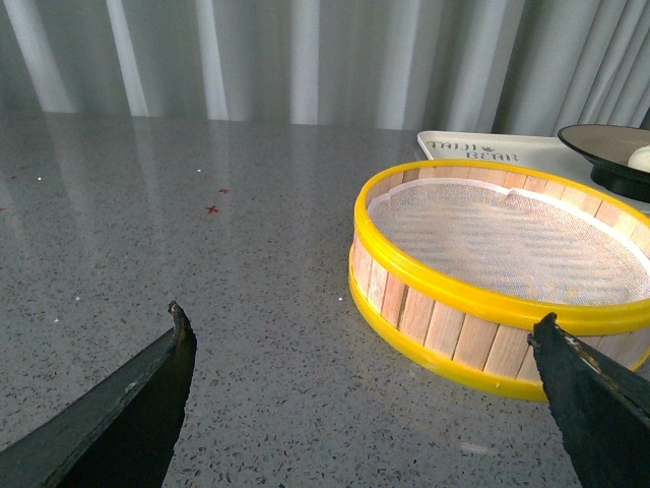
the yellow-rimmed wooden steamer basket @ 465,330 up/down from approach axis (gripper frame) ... Down by 8.0 cm.
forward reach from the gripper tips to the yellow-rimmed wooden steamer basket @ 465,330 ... 9.3 cm.
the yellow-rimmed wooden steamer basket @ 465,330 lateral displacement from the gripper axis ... Right by 6.9 cm.
